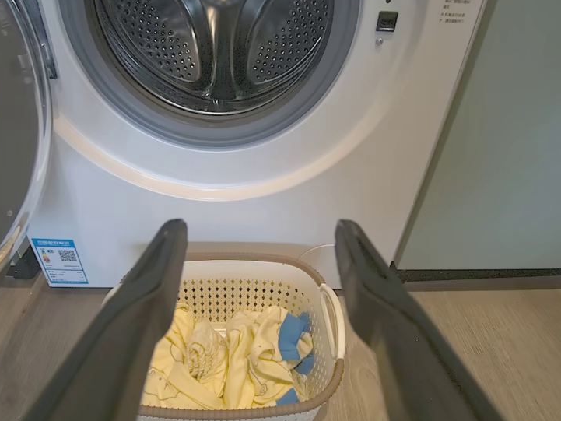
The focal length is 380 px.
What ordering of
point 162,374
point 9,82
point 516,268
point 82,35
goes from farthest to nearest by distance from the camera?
point 516,268 → point 162,374 → point 82,35 → point 9,82

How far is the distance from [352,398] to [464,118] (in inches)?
16.75

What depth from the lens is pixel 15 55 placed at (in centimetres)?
28.2

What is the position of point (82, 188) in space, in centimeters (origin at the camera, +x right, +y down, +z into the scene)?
(-28.1, -3.0, 52.6)

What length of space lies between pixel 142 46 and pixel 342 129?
27.7 centimetres

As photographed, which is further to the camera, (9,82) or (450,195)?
(450,195)

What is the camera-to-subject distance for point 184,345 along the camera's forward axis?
566 millimetres

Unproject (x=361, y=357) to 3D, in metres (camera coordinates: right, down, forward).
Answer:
(0.129, 0.236, 0.642)

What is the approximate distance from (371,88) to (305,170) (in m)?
0.142

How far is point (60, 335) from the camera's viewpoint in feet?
2.074

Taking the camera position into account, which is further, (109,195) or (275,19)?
(109,195)

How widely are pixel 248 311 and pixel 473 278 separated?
44.0 cm

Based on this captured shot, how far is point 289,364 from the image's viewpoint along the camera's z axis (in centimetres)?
56.4

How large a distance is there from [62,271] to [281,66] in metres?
0.497

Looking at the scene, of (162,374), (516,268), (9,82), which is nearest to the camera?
(9,82)

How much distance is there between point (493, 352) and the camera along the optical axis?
0.668 meters

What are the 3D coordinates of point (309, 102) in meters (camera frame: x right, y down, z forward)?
(0.037, -0.138, 0.482)

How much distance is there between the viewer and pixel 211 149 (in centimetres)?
52.2

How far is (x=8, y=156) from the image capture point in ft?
1.038

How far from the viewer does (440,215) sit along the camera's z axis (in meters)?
0.602

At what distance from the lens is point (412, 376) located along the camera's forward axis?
0.068m

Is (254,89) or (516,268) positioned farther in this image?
(516,268)

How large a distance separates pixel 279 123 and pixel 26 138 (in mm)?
294
